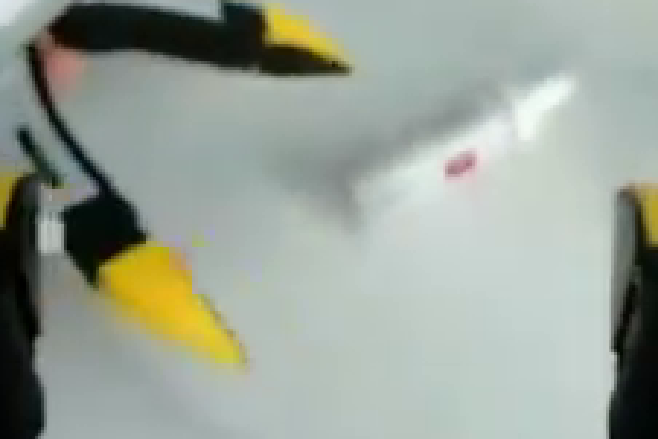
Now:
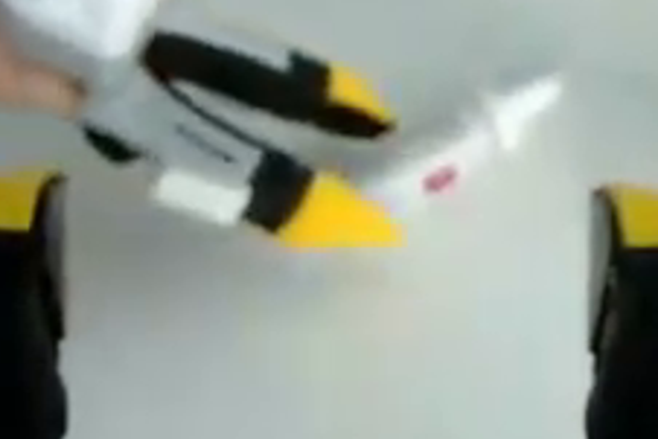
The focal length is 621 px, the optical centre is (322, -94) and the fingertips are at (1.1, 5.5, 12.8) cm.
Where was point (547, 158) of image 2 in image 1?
[562, 149]
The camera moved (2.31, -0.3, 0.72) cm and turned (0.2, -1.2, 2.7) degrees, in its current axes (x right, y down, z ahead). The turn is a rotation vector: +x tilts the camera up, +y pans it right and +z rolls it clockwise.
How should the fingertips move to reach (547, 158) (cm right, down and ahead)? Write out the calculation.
Same point in image 1: (562, 149)
Lens distortion: too large to triangulate
Estimated depth ≈ 24.3 cm
Right of the camera ≈ 9.8 cm
Down from the camera ≈ 11.1 cm
Offset = (right, down, depth) - fingertips = (9.8, 11.1, 24.3) - (1.1, 5.5, 12.8) = (8.7, 5.6, 11.5) cm
If I closed now, would that point be between the fingertips? no
